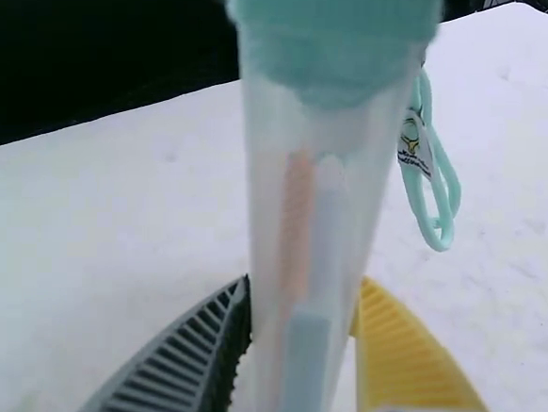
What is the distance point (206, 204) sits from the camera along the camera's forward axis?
1.108 ft

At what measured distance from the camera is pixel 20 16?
0.501m

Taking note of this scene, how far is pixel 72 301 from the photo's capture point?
10.71 inches

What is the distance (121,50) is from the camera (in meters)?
0.574

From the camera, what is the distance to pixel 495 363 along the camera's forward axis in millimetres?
228

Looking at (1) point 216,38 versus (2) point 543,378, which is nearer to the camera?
(2) point 543,378

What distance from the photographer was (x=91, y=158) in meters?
0.389

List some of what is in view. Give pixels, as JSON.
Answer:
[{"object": "green loop strap", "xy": [435, 196]}, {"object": "pouch", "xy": [315, 174]}]

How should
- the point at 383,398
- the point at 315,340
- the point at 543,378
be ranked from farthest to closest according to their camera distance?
the point at 543,378 → the point at 315,340 → the point at 383,398

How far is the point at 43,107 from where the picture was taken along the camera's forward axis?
23.43 inches

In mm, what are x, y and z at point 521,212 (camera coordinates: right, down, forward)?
(184, 5, 316)

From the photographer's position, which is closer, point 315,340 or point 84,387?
point 315,340

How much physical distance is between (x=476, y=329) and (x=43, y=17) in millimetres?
555

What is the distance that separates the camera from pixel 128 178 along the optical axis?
36.5 cm

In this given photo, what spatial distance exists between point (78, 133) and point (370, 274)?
31.5 cm

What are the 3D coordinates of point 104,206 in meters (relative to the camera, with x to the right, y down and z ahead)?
(-0.134, 0.001, 0.339)

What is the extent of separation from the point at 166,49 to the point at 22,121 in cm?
22.4

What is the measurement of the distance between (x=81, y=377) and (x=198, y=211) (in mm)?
141
